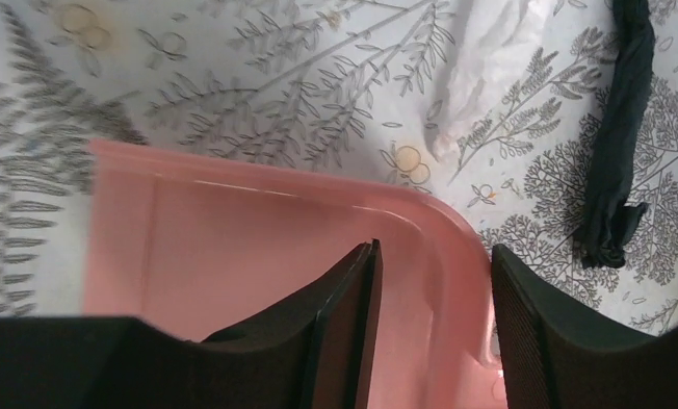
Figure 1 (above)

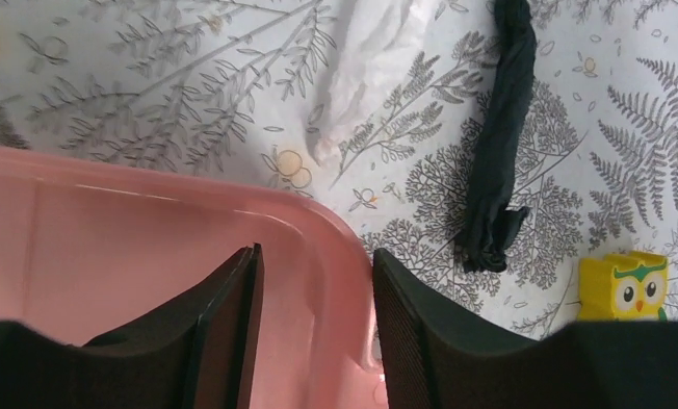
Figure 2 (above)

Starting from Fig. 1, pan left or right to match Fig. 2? right
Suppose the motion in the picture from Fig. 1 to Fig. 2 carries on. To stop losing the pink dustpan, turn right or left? left
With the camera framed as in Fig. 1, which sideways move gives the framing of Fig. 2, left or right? right
